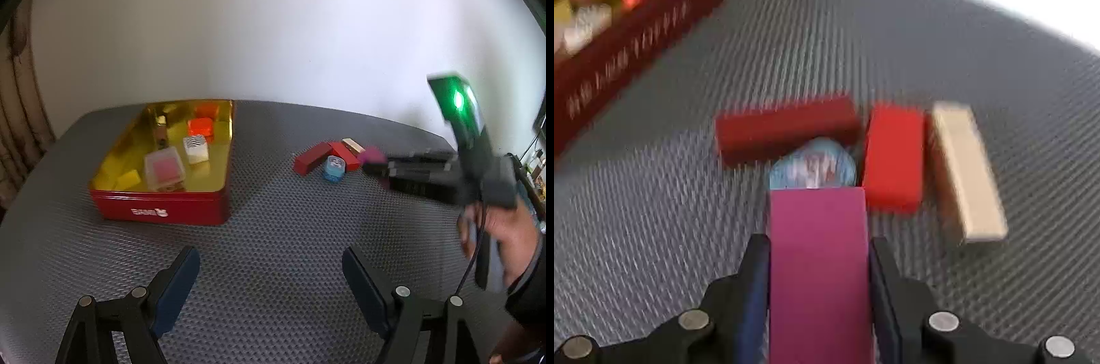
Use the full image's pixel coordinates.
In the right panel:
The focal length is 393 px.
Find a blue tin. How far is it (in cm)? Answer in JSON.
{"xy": [815, 165], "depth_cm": 20.8}
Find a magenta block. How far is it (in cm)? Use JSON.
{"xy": [818, 288], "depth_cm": 10.6}
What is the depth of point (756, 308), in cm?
8.6
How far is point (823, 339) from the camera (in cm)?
10.0
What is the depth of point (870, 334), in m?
0.10
